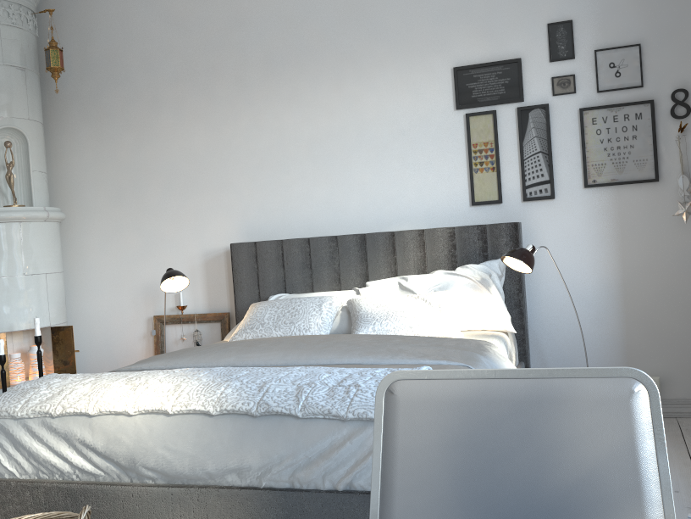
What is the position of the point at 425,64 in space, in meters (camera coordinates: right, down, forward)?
(0.45, -1.08, 4.16)

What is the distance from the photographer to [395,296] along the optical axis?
12.1 feet

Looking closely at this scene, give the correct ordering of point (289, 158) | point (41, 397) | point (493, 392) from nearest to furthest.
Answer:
point (493, 392) → point (41, 397) → point (289, 158)

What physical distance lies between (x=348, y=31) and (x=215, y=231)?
4.70ft

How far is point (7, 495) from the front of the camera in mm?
2456

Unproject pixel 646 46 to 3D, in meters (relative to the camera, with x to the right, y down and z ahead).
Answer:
(1.53, -1.08, 3.78)

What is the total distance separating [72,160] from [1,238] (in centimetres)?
83

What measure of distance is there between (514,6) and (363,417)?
2.77m

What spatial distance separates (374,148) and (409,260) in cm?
69

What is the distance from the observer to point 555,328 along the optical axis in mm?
3988

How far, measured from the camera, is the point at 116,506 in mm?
2313

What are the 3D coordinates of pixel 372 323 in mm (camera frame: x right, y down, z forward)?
(123, 292, 3432)

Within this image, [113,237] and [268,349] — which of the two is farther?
[113,237]

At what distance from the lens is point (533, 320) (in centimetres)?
403

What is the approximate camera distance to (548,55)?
3940 millimetres

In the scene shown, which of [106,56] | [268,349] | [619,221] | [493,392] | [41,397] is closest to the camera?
[493,392]

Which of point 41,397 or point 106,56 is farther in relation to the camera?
point 106,56

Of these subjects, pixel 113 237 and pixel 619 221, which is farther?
pixel 113 237

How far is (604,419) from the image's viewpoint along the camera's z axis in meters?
1.06

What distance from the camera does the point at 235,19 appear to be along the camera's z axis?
178 inches

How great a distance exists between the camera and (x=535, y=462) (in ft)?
3.56

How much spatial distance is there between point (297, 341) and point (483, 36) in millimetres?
2047

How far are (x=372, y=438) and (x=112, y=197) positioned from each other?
335 centimetres
